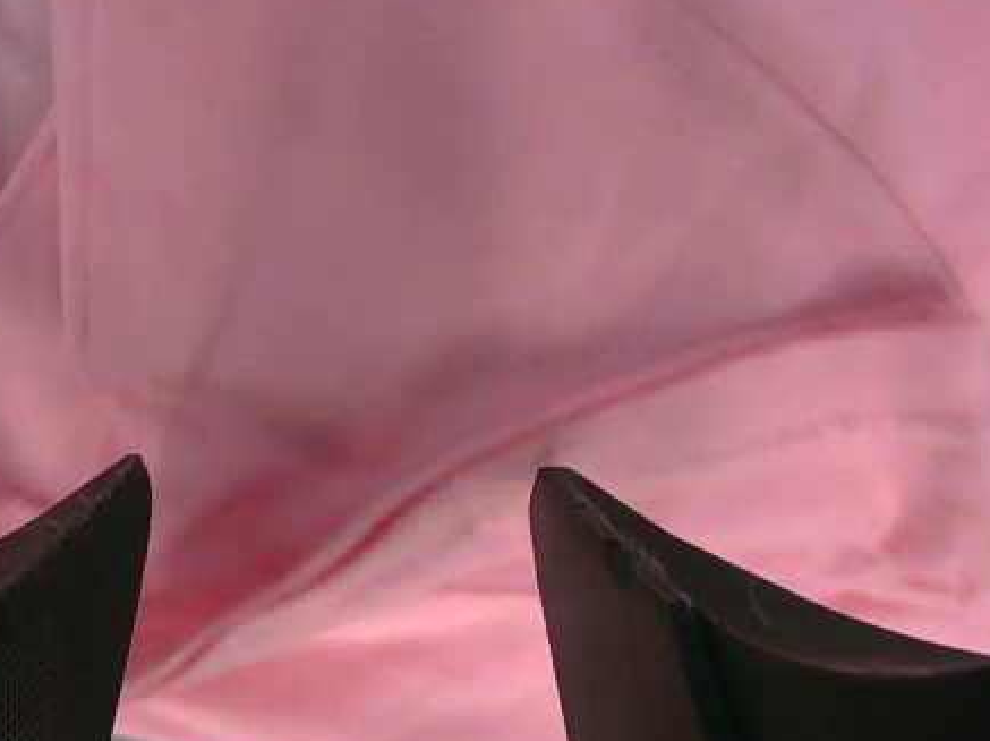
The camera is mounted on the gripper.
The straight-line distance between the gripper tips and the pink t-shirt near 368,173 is 51 millimeters.
